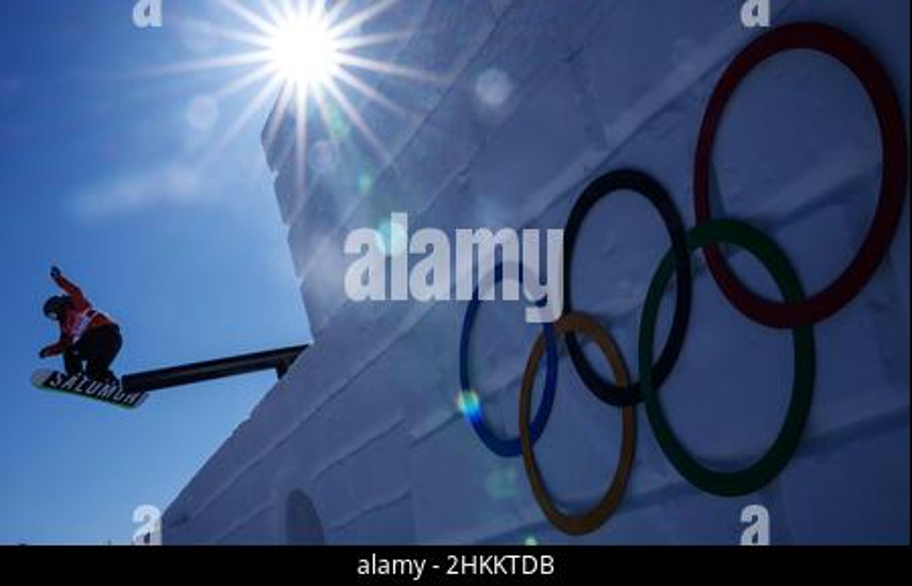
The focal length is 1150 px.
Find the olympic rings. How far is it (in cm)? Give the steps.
Pixel: (724, 278)
Edges: (542, 509), (878, 63)
Apparent span = sqrt((878 - 542)^2 + (509 - 63)^2) = 558 px
Real span: about 229.3 cm
Distance from the camera = focal length * real span / apparent span = 1150 * 229.3 / 558 = 472.6 cm
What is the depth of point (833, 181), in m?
4.563
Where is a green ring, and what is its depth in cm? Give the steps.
Pixel: (799, 378)
Edges: (730, 220), (732, 495)
Apparent span = sqrt((732 - 730)^2 + (495 - 220)^2) = 275 px
Real span: about 115.1 cm
Distance from the camera = focal length * real span / apparent span = 1150 * 115.1 / 275 = 481.3 cm
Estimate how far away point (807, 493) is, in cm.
461.7
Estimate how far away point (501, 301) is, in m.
6.702
